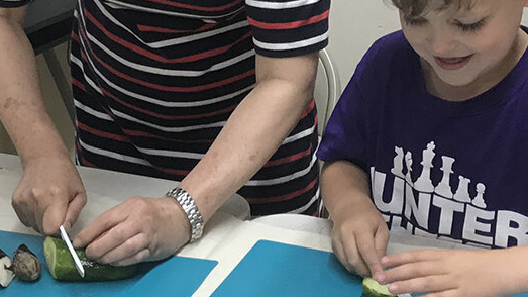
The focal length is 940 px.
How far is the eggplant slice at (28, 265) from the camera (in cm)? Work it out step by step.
Endpoints: (25, 244), (25, 282)
Real size: about 3.8 cm
Size in the image = 282 - 244 = 38 px
Depth = focal length * real size / size in the image = 940 * 3.8 / 38 = 94.0 cm
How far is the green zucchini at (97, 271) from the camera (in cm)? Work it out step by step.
Endpoints: (43, 240), (139, 272)
Real size: about 10.2 cm
Size in the image = sqrt((139 - 43)^2 + (272 - 240)^2) = 101 px
Depth = focal length * real size / size in the image = 940 * 10.2 / 101 = 94.9 cm
